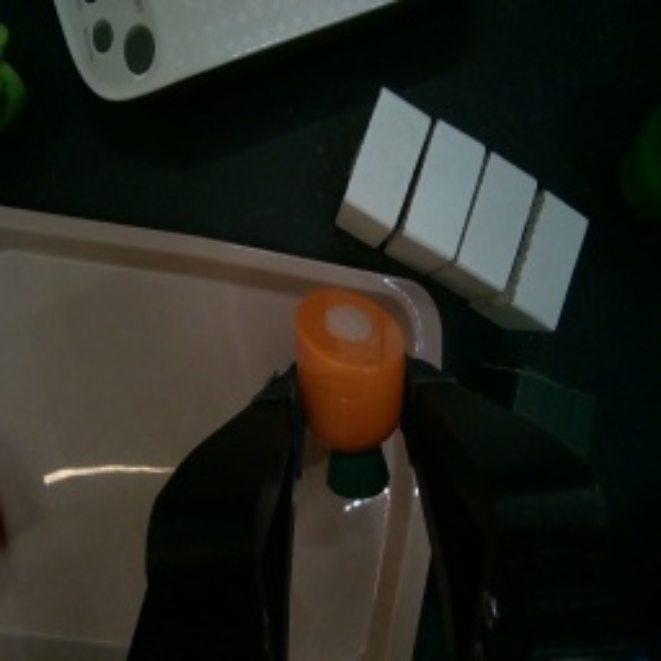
Not the pixel distance, the real one: how far is pixel (450, 424) from pixel (256, 424)?
=> Approximately 4.6 centimetres
Need depth of pixel (277, 311) from the camera.
=> Approximately 17.4 centimetres
Which would the camera see as farther away: pixel (411, 318) or pixel (256, 424)?
=> Pixel (411, 318)
Does pixel (473, 101) fall at a range of less than 8.2 centimetres from the camera? Answer yes or no.
=> No
Camera distance of pixel (450, 424)?
=> Approximately 9.4 centimetres
Is pixel (153, 445) more than 30 centimetres from where the picture was taken? Answer yes or no.
=> No
Where along the depth axis is pixel (228, 176), counting from the camera?
=> Approximately 17.5 centimetres
